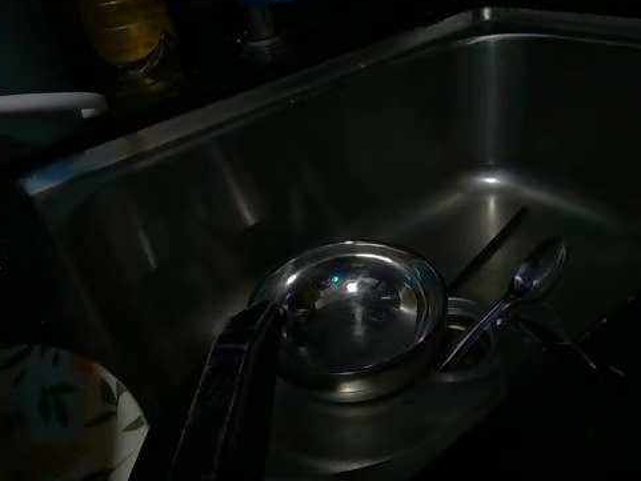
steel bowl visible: True.
